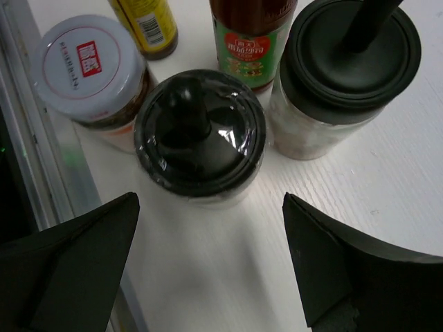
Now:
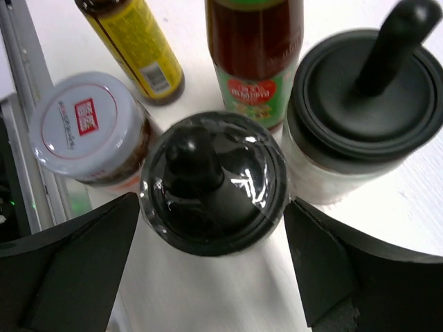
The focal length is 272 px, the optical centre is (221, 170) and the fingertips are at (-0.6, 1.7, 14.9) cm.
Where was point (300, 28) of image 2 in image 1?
out of view
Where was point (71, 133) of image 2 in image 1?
[74, 74]
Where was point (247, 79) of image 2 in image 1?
[244, 33]
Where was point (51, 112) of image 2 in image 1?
[52, 52]
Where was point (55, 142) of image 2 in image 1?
[57, 81]
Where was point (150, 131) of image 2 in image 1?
[149, 80]
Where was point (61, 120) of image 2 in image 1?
[63, 61]
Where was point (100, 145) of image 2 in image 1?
[103, 87]
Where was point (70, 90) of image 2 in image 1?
[72, 31]
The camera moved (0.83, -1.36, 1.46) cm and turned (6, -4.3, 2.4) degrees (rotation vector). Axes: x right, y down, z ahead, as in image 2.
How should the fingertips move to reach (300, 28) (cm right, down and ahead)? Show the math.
Same point in image 1: out of view, so can't triangulate
Estimated depth ≈ 13.3 cm
Right of the camera = (x - centre x) * depth / focal length = (300 - 221) * 13.3 / 272 = 3.9 cm
Down from the camera = (y - centre y) * depth / focal length = (28 - 170) * 13.3 / 272 = -6.9 cm
From the fingertips = (right, down, depth) - fingertips = (3.9, -6.9, 13.3) - (-0.6, 1.7, 14.9) = (4.5, -8.6, -1.6) cm
Between the fingers? no
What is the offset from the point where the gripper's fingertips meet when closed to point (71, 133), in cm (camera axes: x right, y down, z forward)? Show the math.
Same point in image 1: (74, 74)
Lens distortion: small
With the camera's turn undone = (74, 74) rotated by (-6, 4.3, -2.4) degrees = (100, 113)
Parallax in x = 100 - 71 = 29 px
Pixels from centre = 100 - 221 = -121 px
Depth = (focal length * move right - pixels from centre * move ahead) / parallax = (272 * 0.83 - (-121) * 1.46) / 29 = (225.76 - (-176.66)) / 29 = 402.42 / 29 = 13.9 cm
Right of the camera = (x - centre x) * depth / focal length = (71 - 221) * 13.9 / 272 = -7.7 cm
Down from the camera = (y - centre y) * depth / focal length = (133 - 170) * 13.9 / 272 = -1.9 cm
From the fingertips = (right, down, depth) - fingertips = (-7.7, -1.9, 13.9) - (-0.6, 1.7, 14.9) = (-7.1, -3.6, -1.0) cm
Between the fingers? no
